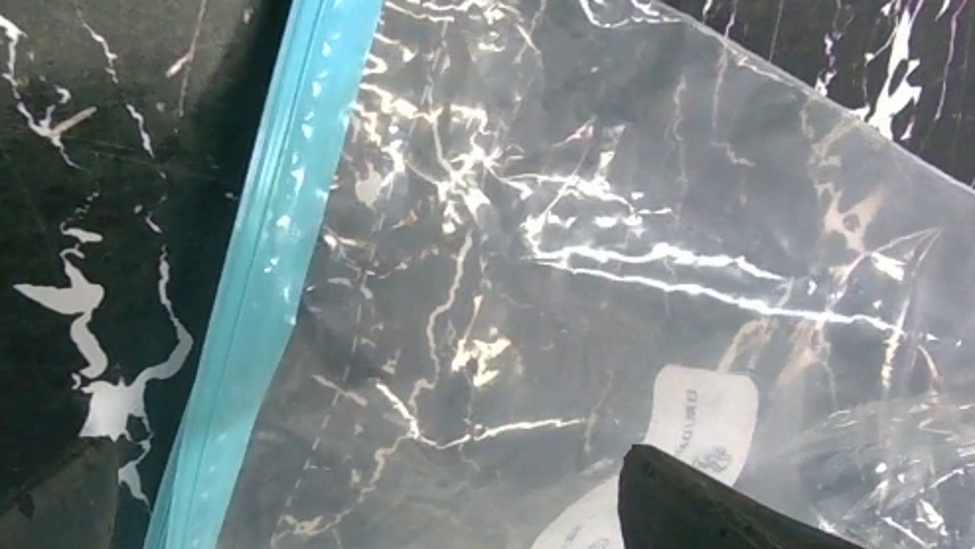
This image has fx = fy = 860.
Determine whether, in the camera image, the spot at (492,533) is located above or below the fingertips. below
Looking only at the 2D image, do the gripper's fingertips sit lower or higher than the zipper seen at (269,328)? lower
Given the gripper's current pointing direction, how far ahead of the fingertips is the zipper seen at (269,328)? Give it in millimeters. 26
